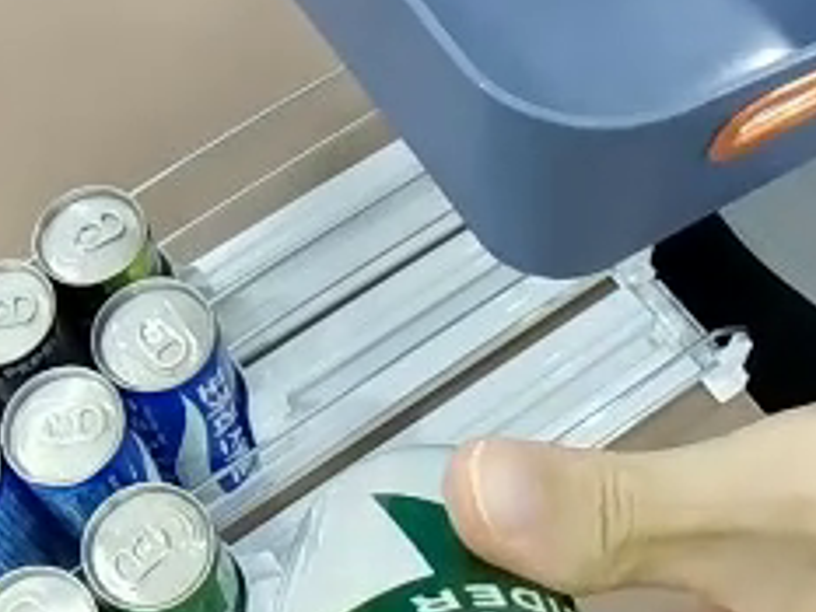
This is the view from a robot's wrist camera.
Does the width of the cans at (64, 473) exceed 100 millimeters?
nope
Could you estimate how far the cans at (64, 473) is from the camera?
The z-distance from the camera to the cans at (64, 473) is 0.483 meters.
